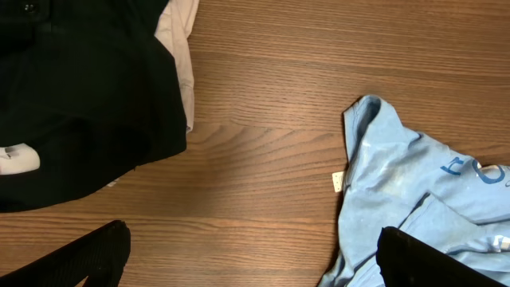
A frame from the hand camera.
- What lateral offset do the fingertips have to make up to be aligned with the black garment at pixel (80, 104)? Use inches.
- Close to 4.7 in left.
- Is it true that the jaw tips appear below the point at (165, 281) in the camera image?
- No.
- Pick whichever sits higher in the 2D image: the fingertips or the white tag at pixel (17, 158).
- The white tag at pixel (17, 158) is higher in the 2D image.
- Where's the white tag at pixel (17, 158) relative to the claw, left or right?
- For the white tag at pixel (17, 158), it's left.
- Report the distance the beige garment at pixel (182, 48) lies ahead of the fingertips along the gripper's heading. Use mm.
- About 198 mm, forward only.
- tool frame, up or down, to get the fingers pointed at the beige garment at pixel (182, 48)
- Move the gripper up.
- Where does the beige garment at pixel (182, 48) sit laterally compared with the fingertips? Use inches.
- From here, 2.8 in left.
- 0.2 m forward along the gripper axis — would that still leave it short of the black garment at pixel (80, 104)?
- no
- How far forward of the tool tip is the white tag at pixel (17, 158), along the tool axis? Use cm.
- That'd be 9.2 cm.
